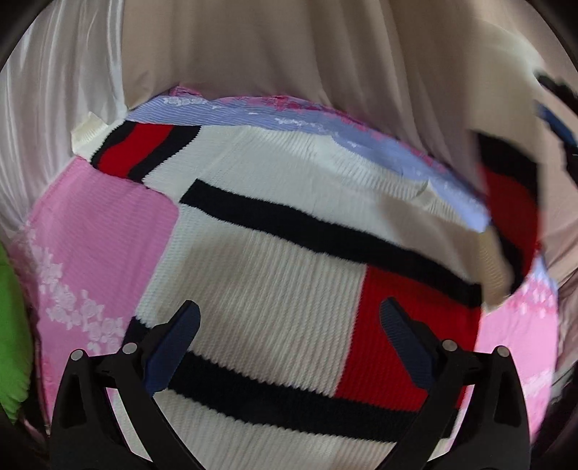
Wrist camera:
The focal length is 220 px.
**Between the spot at pixel column 335, row 147 and the spot at pixel column 425, row 363, which is nearer the lens?
A: the spot at pixel column 425, row 363
B: the spot at pixel column 335, row 147**
A

**Between the spot at pixel column 387, row 182 and the spot at pixel column 197, row 80, which is further from where the shot was taken?
A: the spot at pixel column 387, row 182
B: the spot at pixel column 197, row 80**
B

**What's the camera's distance to the spot at pixel column 185, row 154?
A: 53.5 centimetres
B: 105.2 centimetres
C: 13.8 centimetres
D: 27.2 centimetres**
D

**dist the spot at pixel column 197, row 80 to the spot at pixel column 335, row 147?
A: 64.9 centimetres
B: 18.5 centimetres
C: 9.9 centimetres
D: 34.7 centimetres**
D

**Which is nearer to us in this shot, the spot at pixel column 263, row 64 or the spot at pixel column 142, row 143?
A: the spot at pixel column 263, row 64
B: the spot at pixel column 142, row 143**
B

**Report the point-to-point distance between the spot at pixel column 185, row 154 and the spot at pixel column 142, row 143.
A: 4.7 centimetres
B: 13.0 centimetres
C: 9.3 centimetres
D: 6.6 centimetres**
C

**So how far is the spot at pixel column 425, row 363 from the spot at pixel column 263, row 64?
A: 88.7 centimetres
B: 49.9 centimetres**
B

